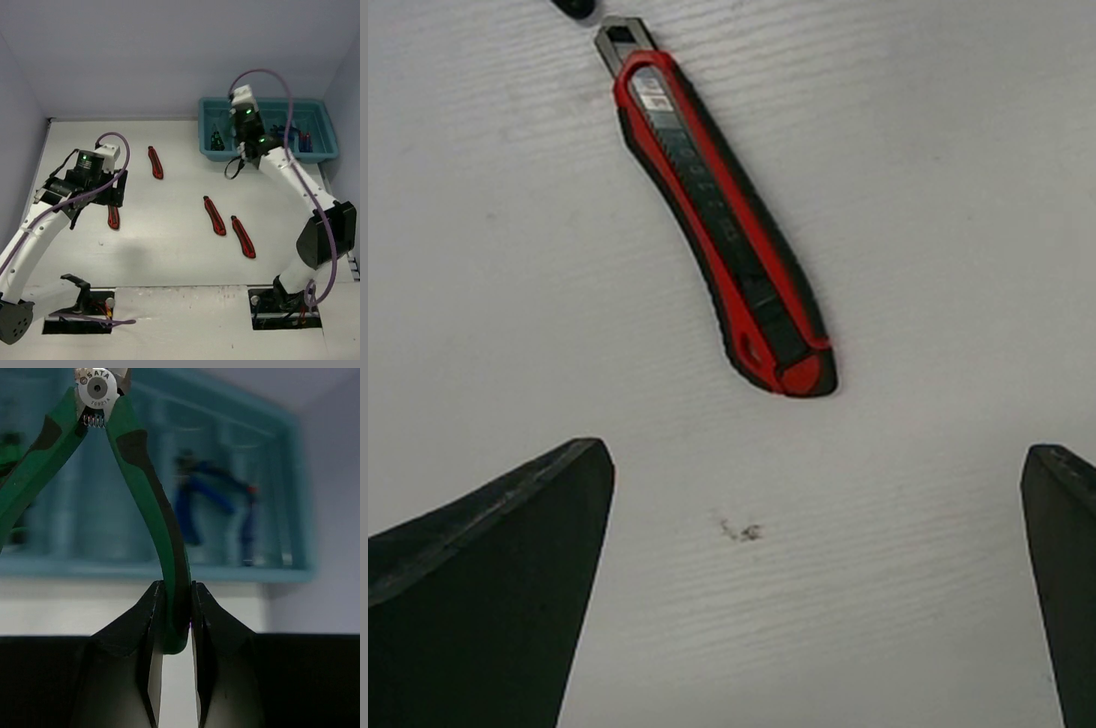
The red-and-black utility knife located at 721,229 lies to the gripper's left.
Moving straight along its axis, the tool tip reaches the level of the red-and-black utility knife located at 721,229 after 15.9 centimetres.
